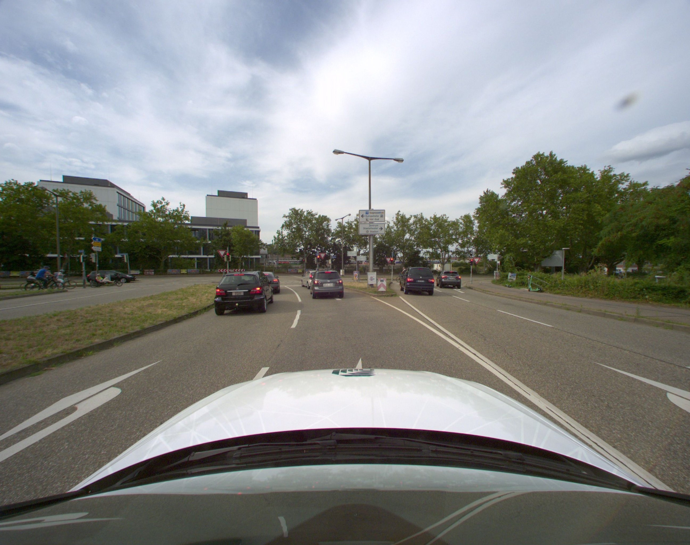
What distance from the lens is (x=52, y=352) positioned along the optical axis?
15.7 feet

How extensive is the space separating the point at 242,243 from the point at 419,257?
40.0m

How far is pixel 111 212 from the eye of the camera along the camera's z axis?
67.0 metres

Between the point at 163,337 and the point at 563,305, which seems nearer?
the point at 163,337

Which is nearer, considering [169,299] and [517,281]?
[169,299]

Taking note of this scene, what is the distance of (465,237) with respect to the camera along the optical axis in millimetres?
64978

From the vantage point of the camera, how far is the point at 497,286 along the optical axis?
23.9 metres

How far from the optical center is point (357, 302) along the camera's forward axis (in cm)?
1228

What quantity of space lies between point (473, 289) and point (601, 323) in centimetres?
1557

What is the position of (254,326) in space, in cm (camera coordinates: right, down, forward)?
(-280, 159, 757)

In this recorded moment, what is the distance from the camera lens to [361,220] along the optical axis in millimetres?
18775

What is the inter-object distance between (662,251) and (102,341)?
19711mm

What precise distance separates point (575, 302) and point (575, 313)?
2646 millimetres

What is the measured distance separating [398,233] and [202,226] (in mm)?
47204

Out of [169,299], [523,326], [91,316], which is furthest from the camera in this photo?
[169,299]

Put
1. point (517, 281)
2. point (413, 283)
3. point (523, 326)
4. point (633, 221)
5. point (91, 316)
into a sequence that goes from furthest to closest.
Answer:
point (517, 281)
point (413, 283)
point (633, 221)
point (91, 316)
point (523, 326)

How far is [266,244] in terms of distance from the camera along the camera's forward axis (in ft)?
166

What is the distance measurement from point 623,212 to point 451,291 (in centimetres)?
1038

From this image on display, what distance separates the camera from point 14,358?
14.4ft

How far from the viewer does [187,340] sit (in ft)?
20.1

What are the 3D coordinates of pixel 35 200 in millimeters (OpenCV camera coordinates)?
(-42422, -9373, 34791)

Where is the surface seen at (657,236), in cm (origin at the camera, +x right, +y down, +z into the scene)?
(1323, -146, 1109)

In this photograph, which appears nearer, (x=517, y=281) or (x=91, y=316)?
(x=91, y=316)
